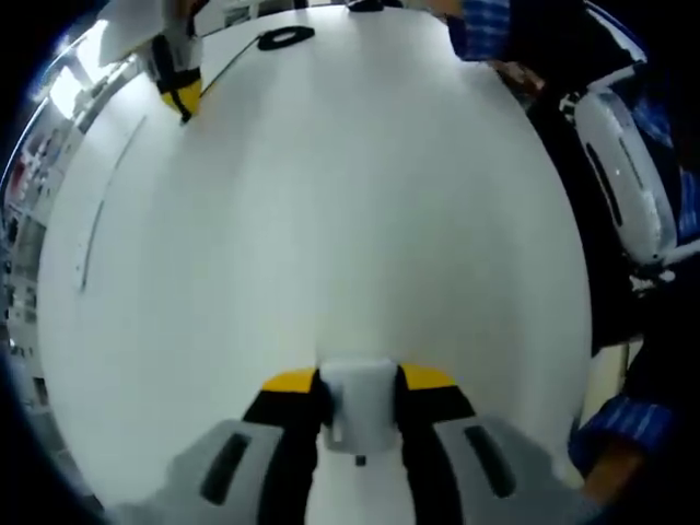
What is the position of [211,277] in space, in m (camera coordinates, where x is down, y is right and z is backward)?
(0.010, -0.098, -0.137)

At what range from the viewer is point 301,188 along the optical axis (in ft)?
0.503

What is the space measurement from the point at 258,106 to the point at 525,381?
0.338 metres

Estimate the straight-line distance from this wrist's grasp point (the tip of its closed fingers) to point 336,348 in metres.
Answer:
0.008

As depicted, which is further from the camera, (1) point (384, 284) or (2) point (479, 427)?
(1) point (384, 284)

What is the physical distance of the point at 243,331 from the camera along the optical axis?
12.9cm

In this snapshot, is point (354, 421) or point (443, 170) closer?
point (354, 421)

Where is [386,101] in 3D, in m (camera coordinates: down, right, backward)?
(-0.153, 0.031, -0.179)

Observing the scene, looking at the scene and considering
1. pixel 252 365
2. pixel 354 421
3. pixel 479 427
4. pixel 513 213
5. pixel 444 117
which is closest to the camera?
pixel 479 427

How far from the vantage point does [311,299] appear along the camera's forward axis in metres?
0.135

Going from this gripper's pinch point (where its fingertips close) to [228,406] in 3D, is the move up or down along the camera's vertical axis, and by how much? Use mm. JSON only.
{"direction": "down", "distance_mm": 46}

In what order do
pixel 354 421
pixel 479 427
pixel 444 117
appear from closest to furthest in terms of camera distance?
1. pixel 479 427
2. pixel 354 421
3. pixel 444 117

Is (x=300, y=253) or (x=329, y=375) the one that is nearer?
(x=329, y=375)

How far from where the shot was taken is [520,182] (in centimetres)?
15.8

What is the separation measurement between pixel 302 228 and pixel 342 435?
0.399ft

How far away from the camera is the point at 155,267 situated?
139 mm

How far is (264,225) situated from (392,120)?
0.452 feet

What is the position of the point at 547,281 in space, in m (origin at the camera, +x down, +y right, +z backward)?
(0.015, 0.154, -0.136)

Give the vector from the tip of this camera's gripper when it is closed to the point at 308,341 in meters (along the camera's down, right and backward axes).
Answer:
(-0.004, -0.024, -0.004)

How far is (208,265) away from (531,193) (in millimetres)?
270

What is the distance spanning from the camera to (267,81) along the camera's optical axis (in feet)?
0.638

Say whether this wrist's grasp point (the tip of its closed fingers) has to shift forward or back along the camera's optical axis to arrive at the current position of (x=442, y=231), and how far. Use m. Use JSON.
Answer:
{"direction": "forward", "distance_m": 0.021}

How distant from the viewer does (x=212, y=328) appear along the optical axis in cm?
12.9

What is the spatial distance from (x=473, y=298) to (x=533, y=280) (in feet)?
0.197

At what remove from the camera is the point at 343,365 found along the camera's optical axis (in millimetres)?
95

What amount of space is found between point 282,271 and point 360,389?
0.084 metres

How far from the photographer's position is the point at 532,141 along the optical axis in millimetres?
174
